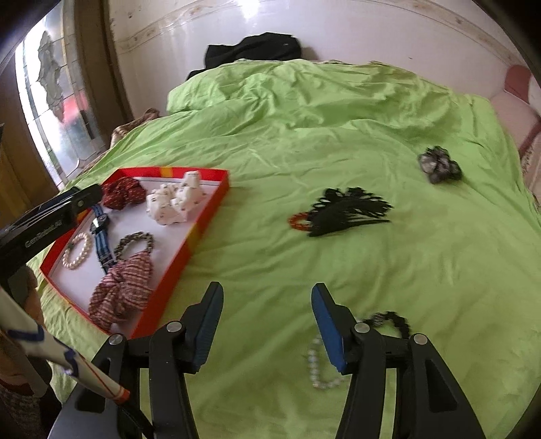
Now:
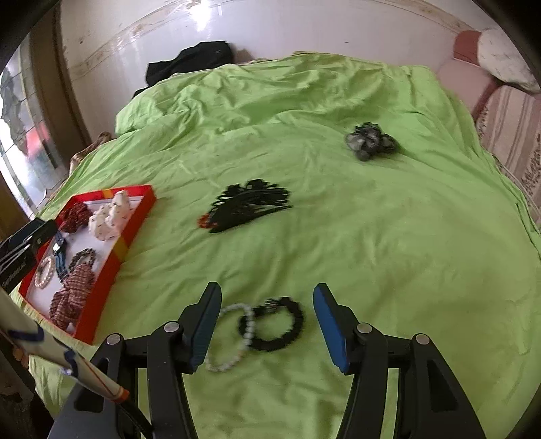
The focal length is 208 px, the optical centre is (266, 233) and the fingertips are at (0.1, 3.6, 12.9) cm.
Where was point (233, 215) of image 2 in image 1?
[335, 221]
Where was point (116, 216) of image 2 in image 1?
[188, 199]
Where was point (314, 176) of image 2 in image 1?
[399, 192]
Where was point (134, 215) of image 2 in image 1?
[211, 201]
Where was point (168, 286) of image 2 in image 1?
[262, 292]
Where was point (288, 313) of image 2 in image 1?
[394, 328]
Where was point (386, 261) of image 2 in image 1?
[459, 284]
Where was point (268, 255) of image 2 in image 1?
[374, 268]
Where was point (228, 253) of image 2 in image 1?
[332, 261]
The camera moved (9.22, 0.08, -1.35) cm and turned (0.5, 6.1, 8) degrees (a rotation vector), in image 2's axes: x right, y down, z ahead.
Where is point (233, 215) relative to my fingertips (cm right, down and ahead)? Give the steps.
Same point in image 1: (335, 221)
Lens distortion: small
Corrected for the turn = (335, 221) rotated by (-0.5, -6.1, -8) degrees = (309, 215)
Parallax in x = 309 - 233 = 76 px
Pixels from centre = 309 - 266 = 43 px
Depth = (focal length * move right - pixels from centre * move ahead) / parallax = (208 * 9.22 - 43 * (-1.35)) / 76 = (1917.76 - (-58.05)) / 76 = 1975.81 / 76 = 26.0 cm
Right of the camera ~ -4.3 cm
Down from the camera ~ -2.2 cm
Offset = (right, down, depth) - fingertips = (-4.3, -2.2, 26.0) - (0.1, 3.6, 12.9) = (-4.4, -5.8, 13.1) cm
Would the fingertips close on that exact spot? no
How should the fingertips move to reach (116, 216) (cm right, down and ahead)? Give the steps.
Same point in image 1: (188, 199)
Lens distortion: too large to triangulate
Depth by eye ~ 24.2 cm
Right of the camera ~ -21.7 cm
Down from the camera ~ -2.4 cm
Offset = (right, down, depth) - fingertips = (-21.7, -2.4, 24.2) - (0.1, 3.6, 12.9) = (-21.8, -6.0, 11.3) cm
Would the fingertips close on that exact spot? no
